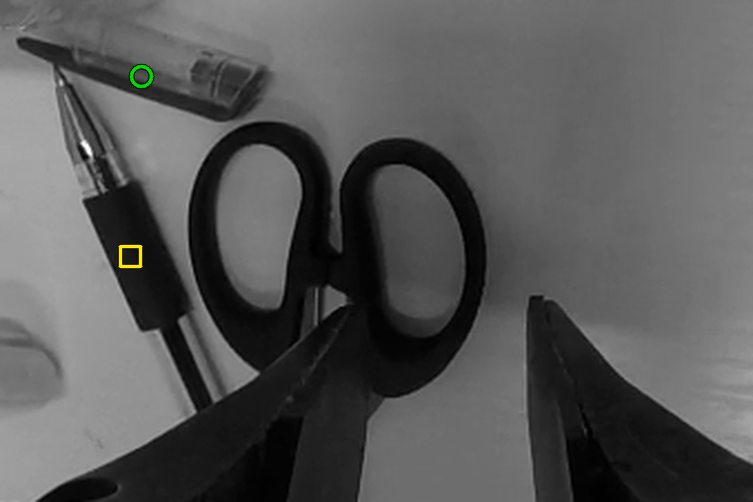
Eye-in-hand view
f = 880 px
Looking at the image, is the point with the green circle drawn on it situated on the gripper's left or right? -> Left
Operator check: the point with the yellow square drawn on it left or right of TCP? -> Left
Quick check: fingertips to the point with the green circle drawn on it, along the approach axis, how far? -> 4.3 cm
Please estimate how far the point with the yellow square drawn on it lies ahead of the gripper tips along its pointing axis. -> 2.3 cm
